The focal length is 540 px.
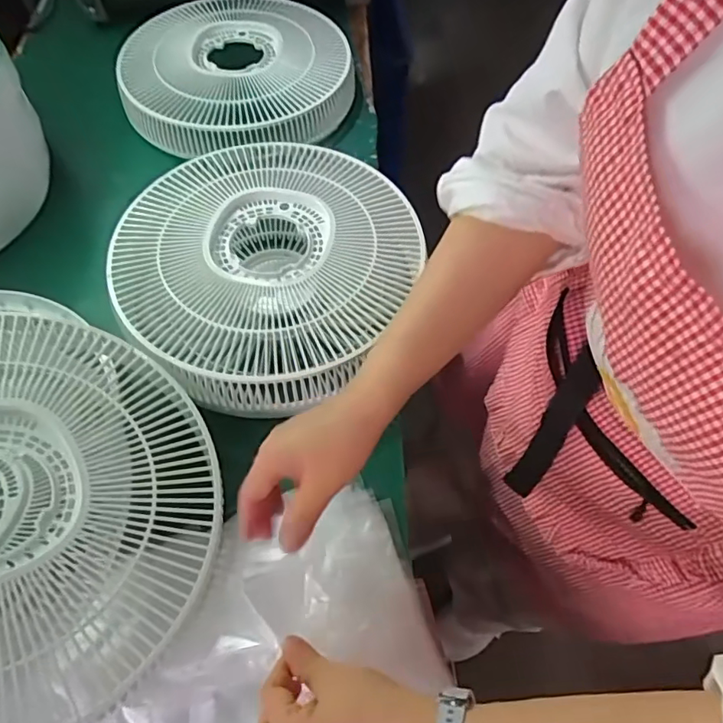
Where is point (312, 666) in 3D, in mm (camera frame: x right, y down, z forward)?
(-35, 215, 380)

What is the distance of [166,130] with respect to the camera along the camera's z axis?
0.761m

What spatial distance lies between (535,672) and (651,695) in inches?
34.66

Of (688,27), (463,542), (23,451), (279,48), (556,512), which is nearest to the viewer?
(688,27)

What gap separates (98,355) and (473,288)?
1.162ft

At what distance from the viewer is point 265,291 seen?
556mm

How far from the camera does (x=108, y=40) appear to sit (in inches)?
36.31

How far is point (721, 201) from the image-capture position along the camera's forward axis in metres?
0.198

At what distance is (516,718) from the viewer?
338 mm

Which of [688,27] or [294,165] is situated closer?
[688,27]

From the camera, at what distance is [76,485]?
43.6 centimetres

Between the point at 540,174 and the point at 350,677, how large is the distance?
1.177ft

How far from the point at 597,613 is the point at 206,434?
1.449ft

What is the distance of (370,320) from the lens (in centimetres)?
54.7

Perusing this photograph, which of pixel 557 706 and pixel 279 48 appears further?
pixel 279 48

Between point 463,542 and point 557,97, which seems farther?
point 463,542

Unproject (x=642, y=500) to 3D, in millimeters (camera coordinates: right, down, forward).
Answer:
(214, 106, 411)

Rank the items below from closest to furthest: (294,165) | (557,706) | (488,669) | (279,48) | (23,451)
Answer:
(557,706) < (23,451) < (294,165) < (279,48) < (488,669)

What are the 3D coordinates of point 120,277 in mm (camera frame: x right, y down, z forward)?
(-254, -89, 569)

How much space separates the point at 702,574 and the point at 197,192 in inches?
24.58

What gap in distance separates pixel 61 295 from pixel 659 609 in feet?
2.560

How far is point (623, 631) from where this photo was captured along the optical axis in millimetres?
564

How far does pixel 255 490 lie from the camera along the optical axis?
391mm
